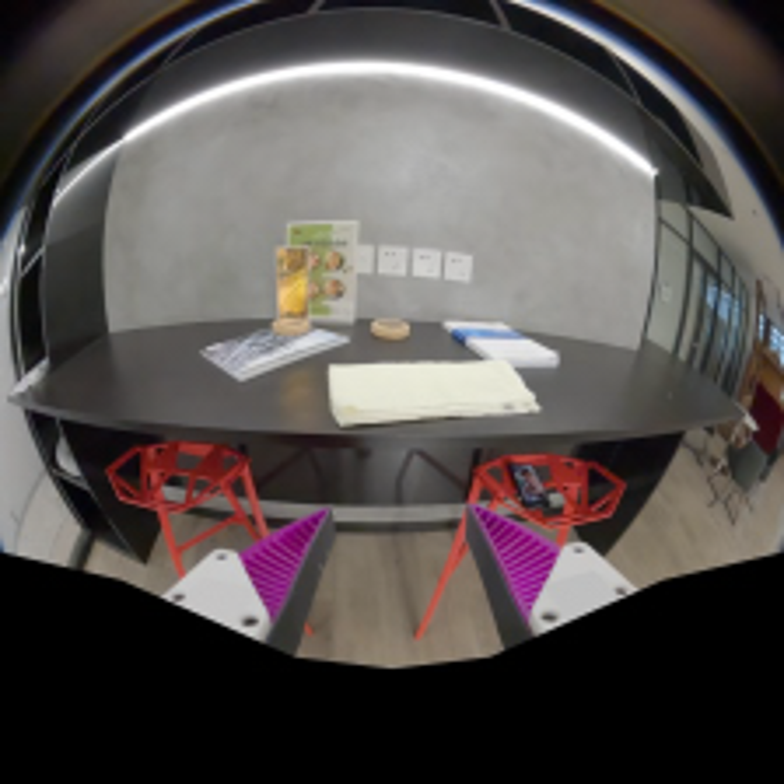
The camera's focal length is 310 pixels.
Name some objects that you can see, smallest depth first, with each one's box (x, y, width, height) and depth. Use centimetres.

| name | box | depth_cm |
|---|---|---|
| cream folded cloth | [329, 360, 210, 67] | 51.0 |
| magazine | [203, 329, 147, 53] | 64.0 |
| blue and white book | [444, 322, 116, 46] | 77.7 |
| wooden ring | [371, 318, 39, 22] | 78.2 |
| magazine | [287, 220, 73, 102] | 78.3 |
| white wall socket | [357, 245, 17, 28] | 85.1 |
| white wall socket | [378, 245, 32, 31] | 86.7 |
| white wall socket | [413, 248, 28, 32] | 87.4 |
| white wall socket | [444, 252, 28, 32] | 88.9 |

